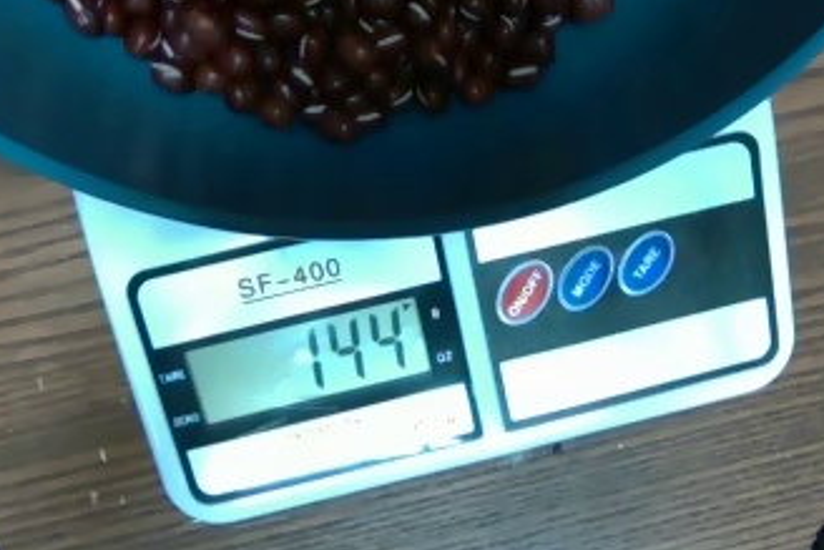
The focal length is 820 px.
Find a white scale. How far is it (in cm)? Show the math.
Location: (350, 365)
Edge pixels: (124, 363), (786, 273)
Apparent size = √((786 - 124)² + (363 - 273)²) = 668 px
True size ≈ 15.2 cm
Distance from the camera = focal length · true size / apparent size = 820 · 15.2 / 668 = 18.7 cm
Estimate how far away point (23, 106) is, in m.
0.106
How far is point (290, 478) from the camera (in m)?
0.189
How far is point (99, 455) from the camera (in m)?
0.199
